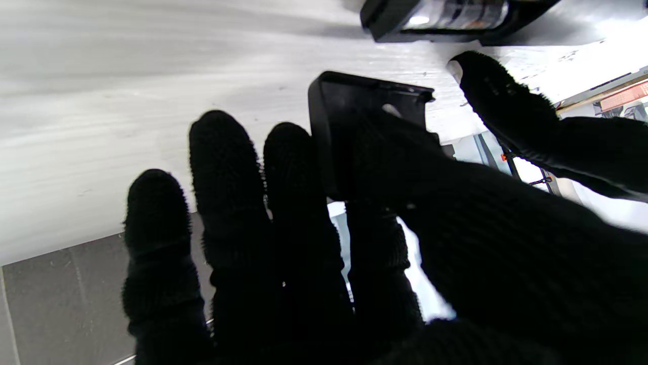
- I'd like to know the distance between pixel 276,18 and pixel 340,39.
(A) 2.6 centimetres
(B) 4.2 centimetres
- A
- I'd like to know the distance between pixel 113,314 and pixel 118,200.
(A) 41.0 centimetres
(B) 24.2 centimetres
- B
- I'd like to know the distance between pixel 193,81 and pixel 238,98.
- 2.1 centimetres
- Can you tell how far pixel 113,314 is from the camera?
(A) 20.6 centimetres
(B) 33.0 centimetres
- B
